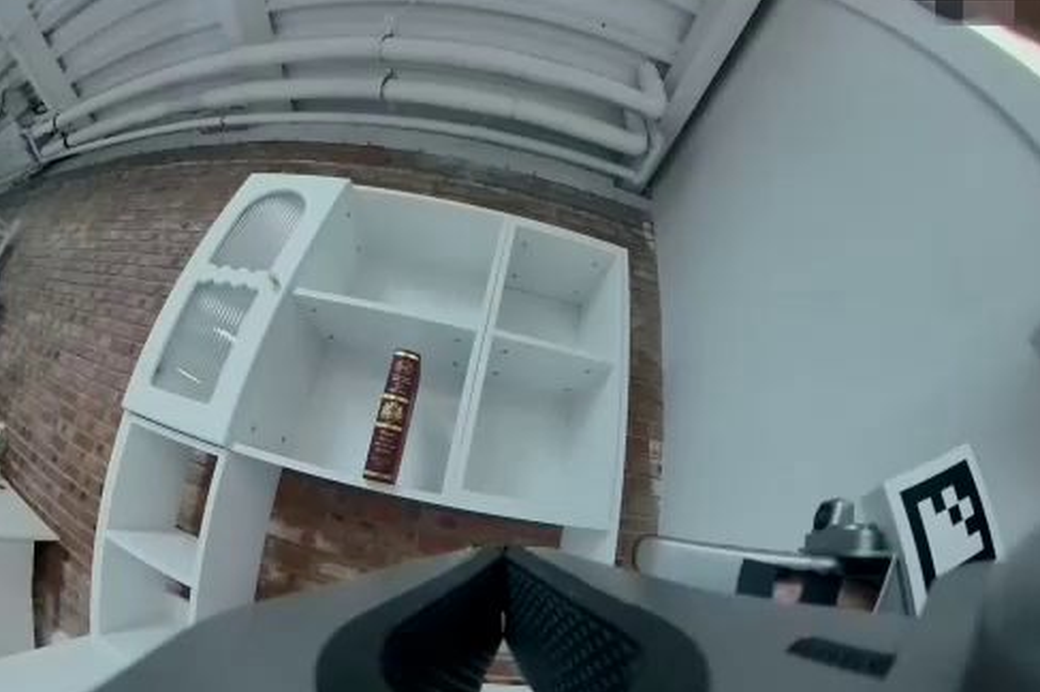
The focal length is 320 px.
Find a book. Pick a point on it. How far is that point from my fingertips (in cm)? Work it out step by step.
Where the fingertips would meet: at (526, 539), depth ≈ 11.0 cm
Book: at (389, 415), depth ≈ 49.7 cm
Forward = object depth - fingertip depth = 49.7 - 11.0 = 38.7 cm
Right of the fingertips ≈ -19.0 cm
Down from the fingertips ≈ -1.5 cm
Distance = √(forward² + right² + down²) = √(38.7² + (-19.0)² + (-1.5)²) = 43.1 cm
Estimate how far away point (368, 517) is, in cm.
73.2
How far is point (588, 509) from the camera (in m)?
0.611
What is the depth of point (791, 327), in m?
0.565
